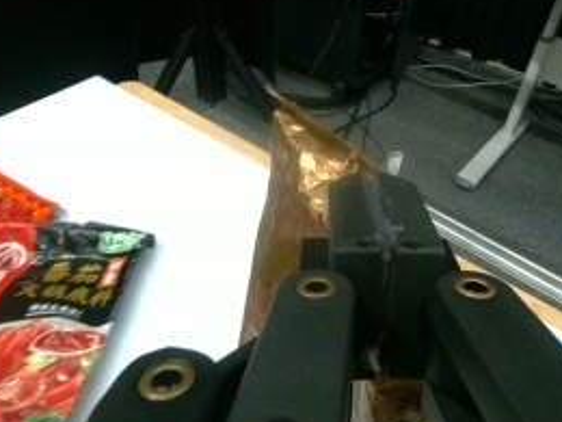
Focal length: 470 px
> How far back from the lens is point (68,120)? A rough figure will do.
The camera is 62 cm from point (68,120).
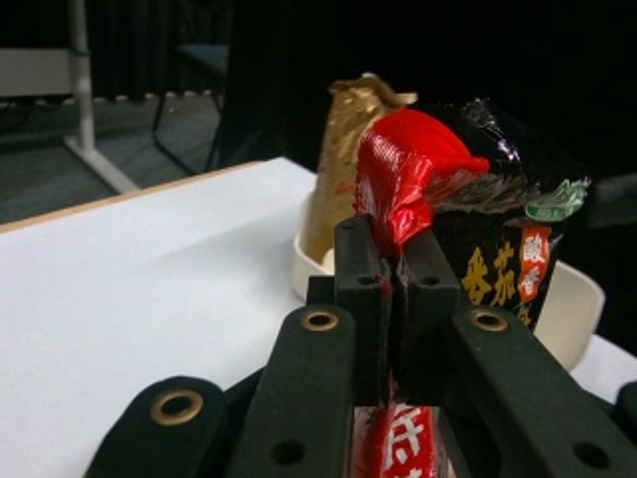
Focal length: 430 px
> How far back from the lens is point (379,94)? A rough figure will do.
The camera is 33 cm from point (379,94).
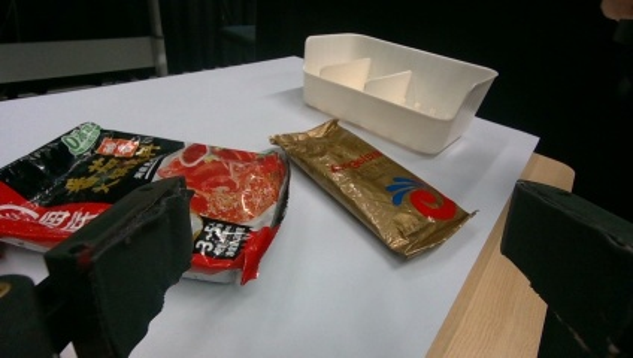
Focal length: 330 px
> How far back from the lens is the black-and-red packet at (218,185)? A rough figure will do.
The camera is 24 cm from the black-and-red packet at (218,185).
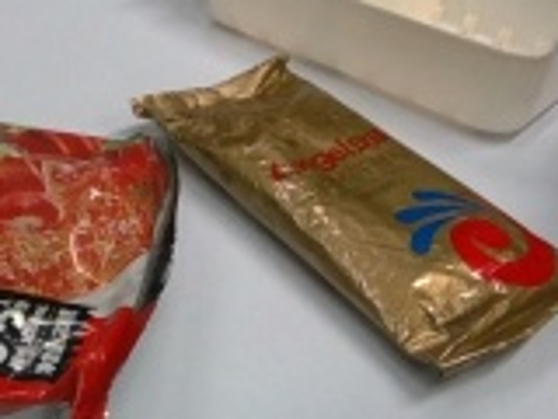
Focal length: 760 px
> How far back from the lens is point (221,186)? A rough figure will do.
The camera is 33 cm from point (221,186).
